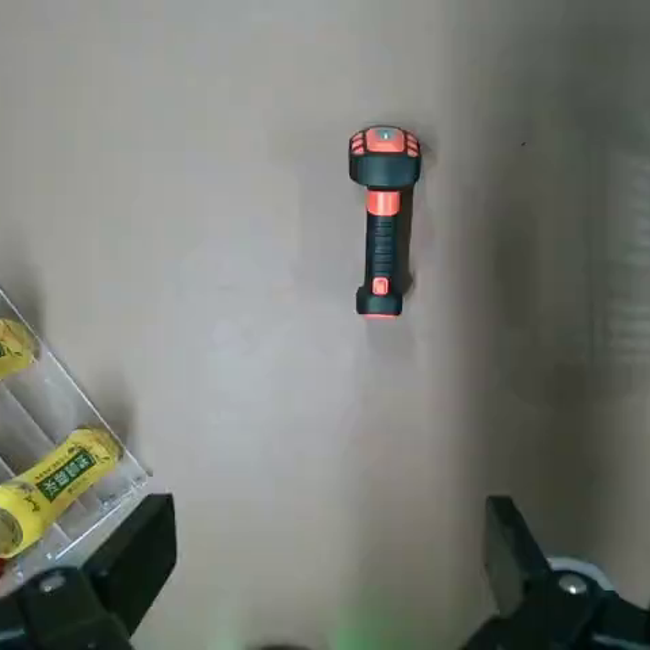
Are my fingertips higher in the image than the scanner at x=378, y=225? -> no
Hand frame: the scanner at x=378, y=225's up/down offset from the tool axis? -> up by 10.9cm
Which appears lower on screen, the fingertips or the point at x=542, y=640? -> the point at x=542, y=640
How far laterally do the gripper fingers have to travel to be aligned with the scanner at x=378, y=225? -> right by 1.9cm
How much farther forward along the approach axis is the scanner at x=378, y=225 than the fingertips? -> ~37.5cm
